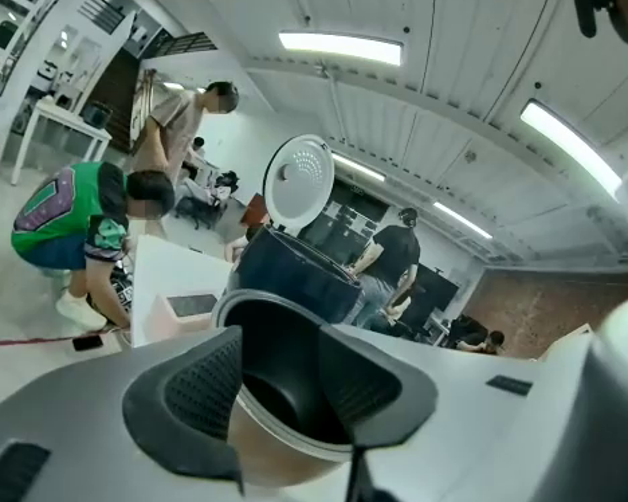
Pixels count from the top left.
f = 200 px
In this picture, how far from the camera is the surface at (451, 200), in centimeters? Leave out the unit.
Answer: 346.9
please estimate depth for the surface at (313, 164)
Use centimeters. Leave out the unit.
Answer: 53.6
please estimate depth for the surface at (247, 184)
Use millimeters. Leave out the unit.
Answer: 3532
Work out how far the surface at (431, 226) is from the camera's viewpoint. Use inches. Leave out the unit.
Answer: 185.0
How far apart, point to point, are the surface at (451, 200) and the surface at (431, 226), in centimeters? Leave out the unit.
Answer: 130.0
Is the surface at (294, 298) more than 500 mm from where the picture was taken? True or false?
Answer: false
